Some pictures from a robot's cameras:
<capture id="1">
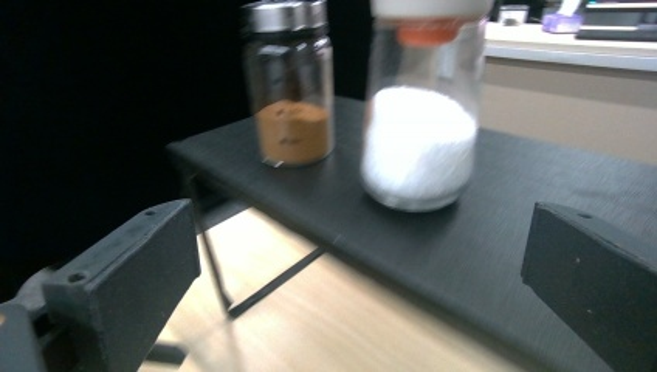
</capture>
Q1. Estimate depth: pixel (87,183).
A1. approximately 17.6 inches

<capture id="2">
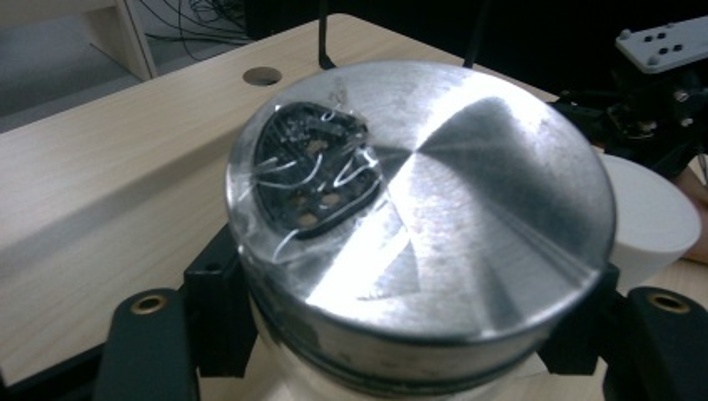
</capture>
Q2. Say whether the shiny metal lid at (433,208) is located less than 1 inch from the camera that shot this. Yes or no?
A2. no

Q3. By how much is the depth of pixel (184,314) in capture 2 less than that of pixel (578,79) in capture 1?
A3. 46.0 inches

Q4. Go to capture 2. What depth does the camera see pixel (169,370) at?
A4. approximately 2.1 inches

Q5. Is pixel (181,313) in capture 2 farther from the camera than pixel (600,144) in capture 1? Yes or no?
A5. no

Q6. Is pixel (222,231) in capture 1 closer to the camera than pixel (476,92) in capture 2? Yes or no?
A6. no

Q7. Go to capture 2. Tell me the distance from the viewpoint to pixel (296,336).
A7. approximately 2.5 inches

